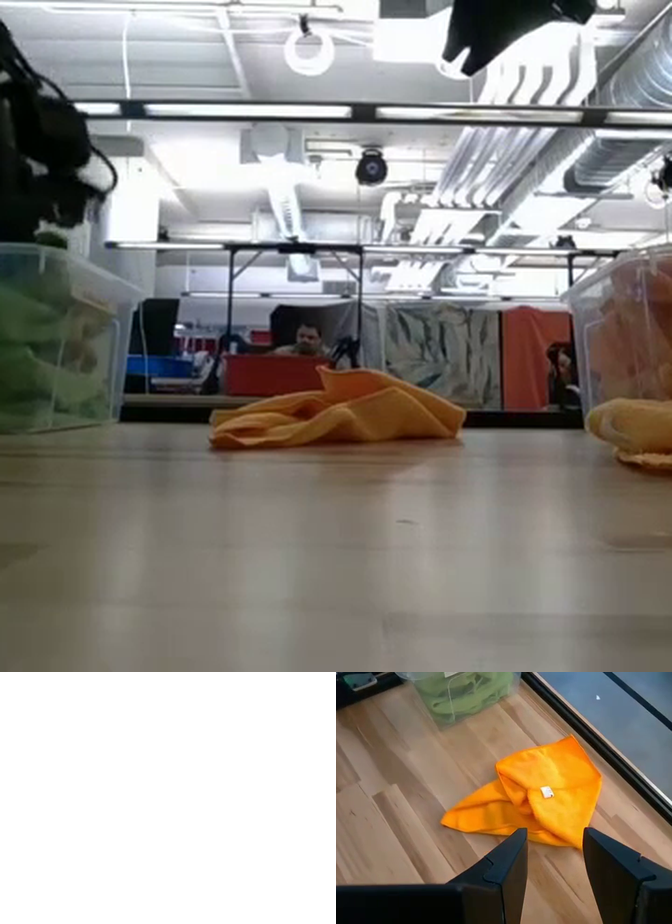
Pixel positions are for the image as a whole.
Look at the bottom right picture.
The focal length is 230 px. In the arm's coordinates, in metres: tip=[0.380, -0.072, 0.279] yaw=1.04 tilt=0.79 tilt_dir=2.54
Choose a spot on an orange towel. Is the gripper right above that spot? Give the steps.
Orange towel: at (537, 801)
Where the gripper would land: (531, 882)
Gap right in the image ~ 0.005 m
Gap up in the image ~ 0.122 m
Image right, in the arm's axes = (cos(yaw), sin(yaw)) = (cos(1.04), sin(1.04)) = (0.506, 0.862)
Image up, in the arm's axes = (-sin(yaw), cos(yaw)) = (-0.862, 0.506)
Move = gap right * image right + gap up * image up = 0.005 * (0.506, 0.862) + 0.122 * (-0.862, 0.506) = (-0.103, 0.066) m
Goal = tip + move = (0.380, -0.072) + (-0.103, 0.066) = (0.277, -0.006) m
Length of the move = sqrt((-0.103)**2 + 0.066**2) = 0.122 m
Lined up (within 0.02 m)? 0.122 >= 0.02, so no
